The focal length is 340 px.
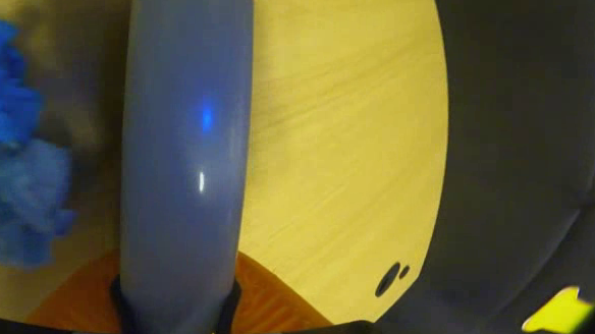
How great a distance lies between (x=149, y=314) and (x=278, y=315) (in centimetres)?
4.0

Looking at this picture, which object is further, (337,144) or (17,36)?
(337,144)

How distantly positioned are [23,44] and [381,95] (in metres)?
0.214

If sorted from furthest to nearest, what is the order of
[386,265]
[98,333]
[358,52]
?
[386,265]
[358,52]
[98,333]

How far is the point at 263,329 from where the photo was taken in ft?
0.279

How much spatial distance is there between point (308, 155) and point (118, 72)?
0.373 feet

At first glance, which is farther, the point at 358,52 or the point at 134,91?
the point at 358,52

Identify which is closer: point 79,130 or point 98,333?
point 98,333

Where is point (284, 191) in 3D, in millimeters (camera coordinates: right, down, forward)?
(-6, 15, 177)

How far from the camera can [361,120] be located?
0.213 metres

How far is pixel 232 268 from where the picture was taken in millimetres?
100

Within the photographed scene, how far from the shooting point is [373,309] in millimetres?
424

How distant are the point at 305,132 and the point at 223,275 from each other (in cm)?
10.2

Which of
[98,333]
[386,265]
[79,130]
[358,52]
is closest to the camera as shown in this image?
[98,333]

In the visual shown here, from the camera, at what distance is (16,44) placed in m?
0.064

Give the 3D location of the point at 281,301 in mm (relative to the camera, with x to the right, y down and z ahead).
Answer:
(-1, 50, 100)

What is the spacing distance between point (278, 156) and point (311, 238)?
81 mm

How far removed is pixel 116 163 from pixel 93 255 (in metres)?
0.047

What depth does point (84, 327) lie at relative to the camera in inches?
2.62

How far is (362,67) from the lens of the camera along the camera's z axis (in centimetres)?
19.9

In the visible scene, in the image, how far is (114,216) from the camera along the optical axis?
0.110 meters

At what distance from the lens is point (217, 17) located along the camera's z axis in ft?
0.239

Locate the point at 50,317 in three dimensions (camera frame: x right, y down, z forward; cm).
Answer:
(-6.3, 5.4, 6.5)
